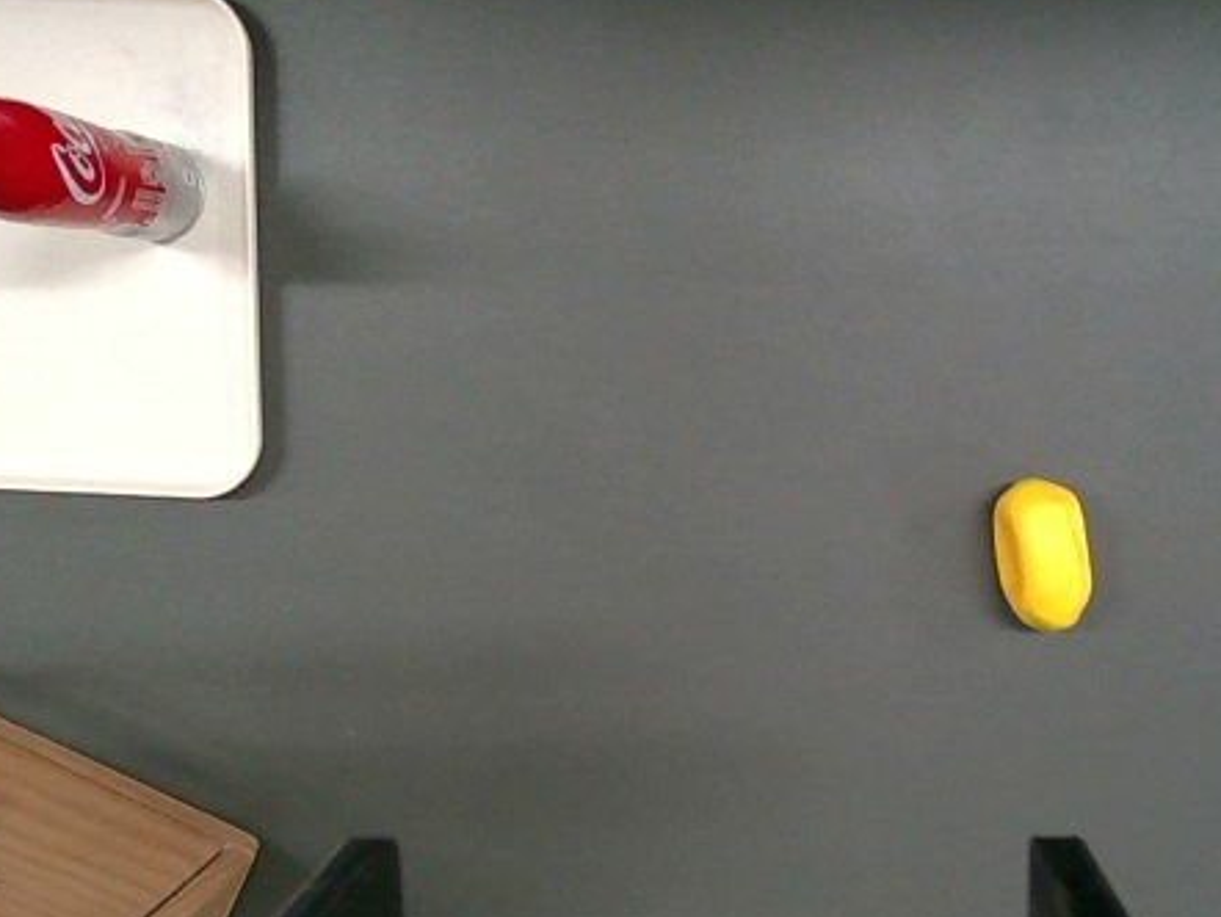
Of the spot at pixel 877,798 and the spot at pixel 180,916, the spot at pixel 180,916 is higher.
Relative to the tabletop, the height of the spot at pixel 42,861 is 4 inches.
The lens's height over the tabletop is 23 inches.
